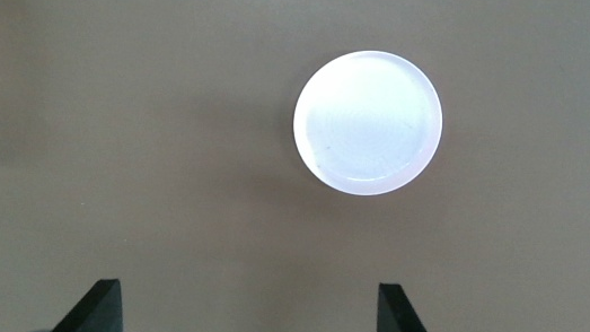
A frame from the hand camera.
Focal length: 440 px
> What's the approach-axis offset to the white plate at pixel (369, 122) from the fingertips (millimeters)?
around 407 mm
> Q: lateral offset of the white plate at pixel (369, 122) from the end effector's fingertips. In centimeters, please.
right 12.7 cm
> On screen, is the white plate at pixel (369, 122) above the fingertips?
yes
